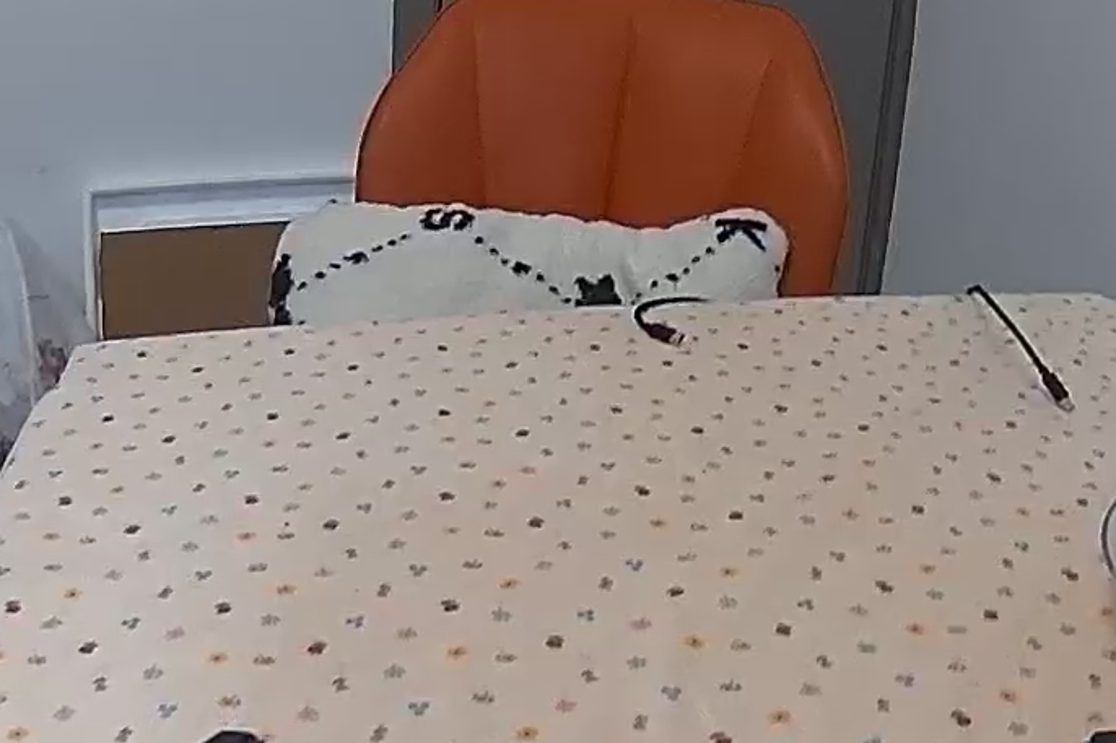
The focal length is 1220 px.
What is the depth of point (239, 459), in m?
0.56
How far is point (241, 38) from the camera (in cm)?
171.3
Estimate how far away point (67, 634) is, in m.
0.42
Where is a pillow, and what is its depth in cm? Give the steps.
Location: (352, 260)
Endpoints: (276, 266), (786, 237)
Span in pixels = sqrt((786 - 276)**2 + (266 - 237)**2) = 511 px
Actual span ~ 47.7 cm
Depth = focal length * actual span / span in pixels = 1220 * 47.7 / 511 = 113.9 cm
